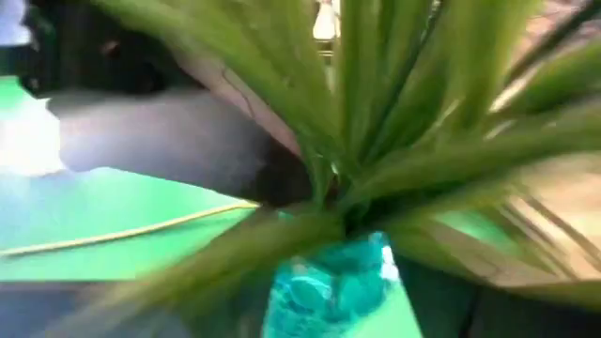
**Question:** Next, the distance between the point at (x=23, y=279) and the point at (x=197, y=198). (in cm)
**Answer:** 12.2 cm

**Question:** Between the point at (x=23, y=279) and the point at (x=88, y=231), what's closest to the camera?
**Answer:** the point at (x=23, y=279)

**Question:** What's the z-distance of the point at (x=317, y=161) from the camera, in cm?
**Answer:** 9.2 cm

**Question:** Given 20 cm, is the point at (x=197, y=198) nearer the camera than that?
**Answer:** no

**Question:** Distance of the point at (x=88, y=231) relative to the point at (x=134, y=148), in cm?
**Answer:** 18.5 cm

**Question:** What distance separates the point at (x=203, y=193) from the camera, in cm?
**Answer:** 26.5 cm

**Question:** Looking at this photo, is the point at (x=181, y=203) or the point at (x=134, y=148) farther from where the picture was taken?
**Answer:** the point at (x=181, y=203)

